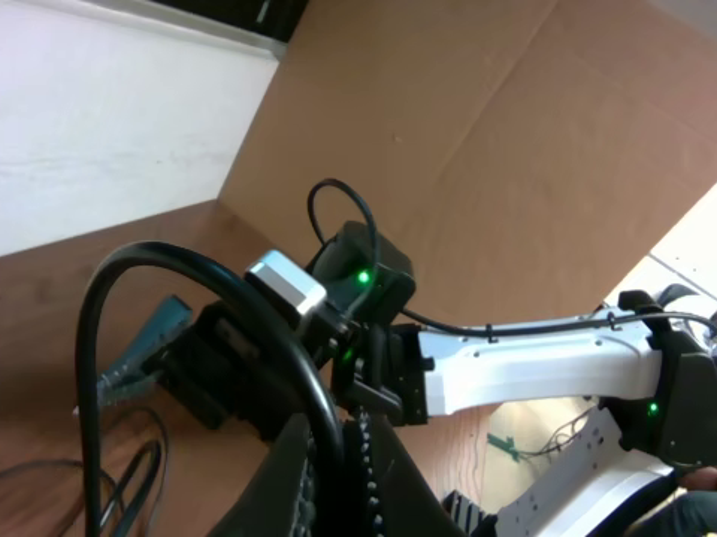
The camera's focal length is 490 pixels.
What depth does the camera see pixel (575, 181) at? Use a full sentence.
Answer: From where the picture was taken, pixel (575, 181) is about 35.9 inches away.
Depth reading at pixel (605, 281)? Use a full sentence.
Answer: Looking through the camera, pixel (605, 281) is about 37.4 inches away.
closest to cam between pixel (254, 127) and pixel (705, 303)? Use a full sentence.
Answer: Looking at pixel (254, 127) and pixel (705, 303), the camera sits closer to pixel (254, 127).
